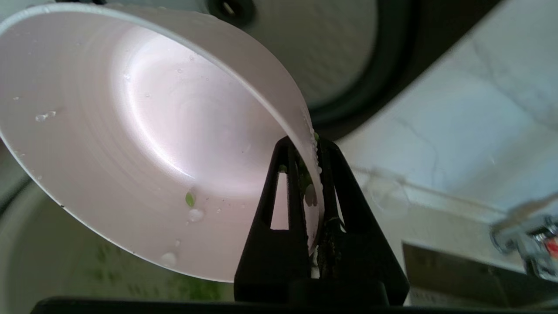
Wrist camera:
Q: How far into the scene is the surface at (498, 144), counting from the camera? No need to be exact. Reply in plain English.
A: Maybe 49cm.
Q: Is it more than 86cm from the camera to the surface at (392, 188)?
A: No
Q: How far off is the surface at (392, 188) from the surface at (532, 67)? No need to be exact. Reply in plain English.
A: Roughly 30cm.
Q: What's the camera's distance to the surface at (425, 168)? No need to be exact. Reply in plain English.
A: 55cm.
